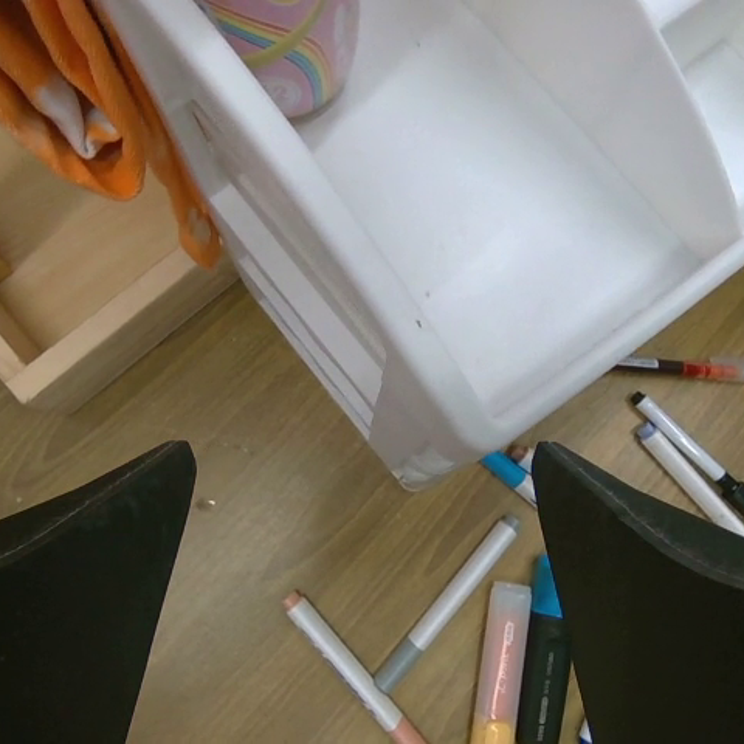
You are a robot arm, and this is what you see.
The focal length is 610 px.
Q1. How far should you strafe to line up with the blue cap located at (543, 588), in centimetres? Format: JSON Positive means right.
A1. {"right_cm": 9.7}

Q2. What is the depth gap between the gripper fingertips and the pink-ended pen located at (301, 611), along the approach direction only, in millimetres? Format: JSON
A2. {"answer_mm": 38}

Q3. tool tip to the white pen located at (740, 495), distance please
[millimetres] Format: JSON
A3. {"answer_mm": 313}

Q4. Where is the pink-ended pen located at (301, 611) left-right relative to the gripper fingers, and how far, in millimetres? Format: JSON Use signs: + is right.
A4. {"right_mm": -42}

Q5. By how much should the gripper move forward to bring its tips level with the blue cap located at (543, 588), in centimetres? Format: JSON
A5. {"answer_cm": 5.0}

